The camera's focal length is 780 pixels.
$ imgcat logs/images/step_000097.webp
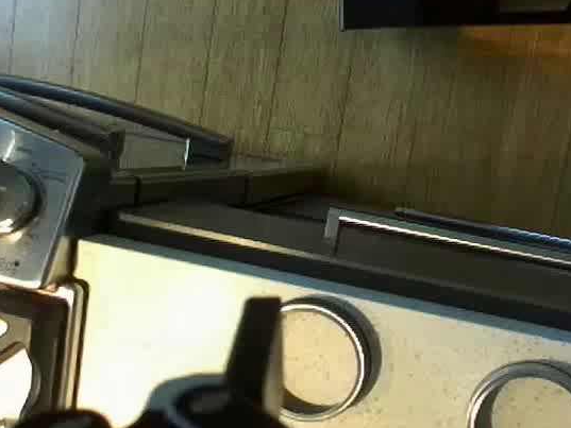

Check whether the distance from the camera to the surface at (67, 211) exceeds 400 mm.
Yes
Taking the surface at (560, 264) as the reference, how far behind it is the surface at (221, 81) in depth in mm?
929 mm
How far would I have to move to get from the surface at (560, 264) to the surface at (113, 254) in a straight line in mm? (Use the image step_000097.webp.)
338 mm
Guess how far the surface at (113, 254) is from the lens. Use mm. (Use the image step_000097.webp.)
592 mm
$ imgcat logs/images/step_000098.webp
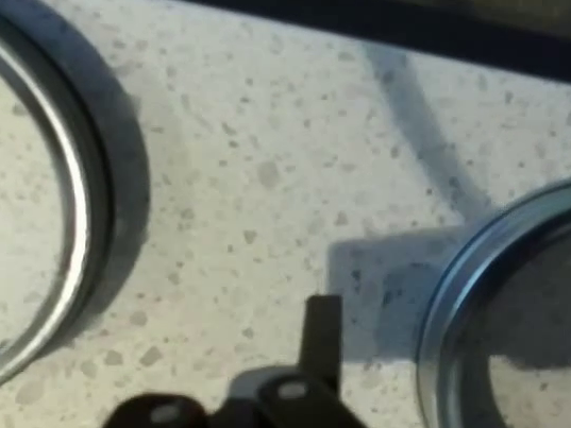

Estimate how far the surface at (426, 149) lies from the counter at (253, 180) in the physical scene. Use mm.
39 mm
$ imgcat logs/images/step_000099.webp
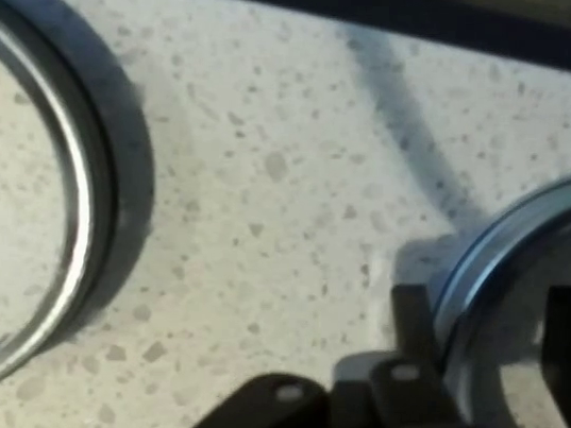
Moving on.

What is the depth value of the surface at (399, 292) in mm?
158 mm
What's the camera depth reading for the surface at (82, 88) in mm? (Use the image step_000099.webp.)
160 mm
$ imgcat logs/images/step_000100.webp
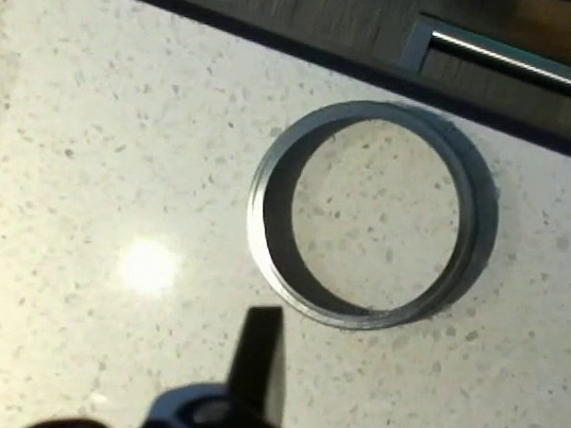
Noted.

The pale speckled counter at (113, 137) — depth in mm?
330 mm
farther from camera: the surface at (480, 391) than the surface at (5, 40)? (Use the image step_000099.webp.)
Yes
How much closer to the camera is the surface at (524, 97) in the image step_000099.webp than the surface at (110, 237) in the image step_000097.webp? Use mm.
446 mm
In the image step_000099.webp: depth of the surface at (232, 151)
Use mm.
166 mm
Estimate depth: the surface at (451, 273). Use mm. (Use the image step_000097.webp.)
579 mm
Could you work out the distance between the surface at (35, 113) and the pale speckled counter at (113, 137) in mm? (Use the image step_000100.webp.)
36 mm
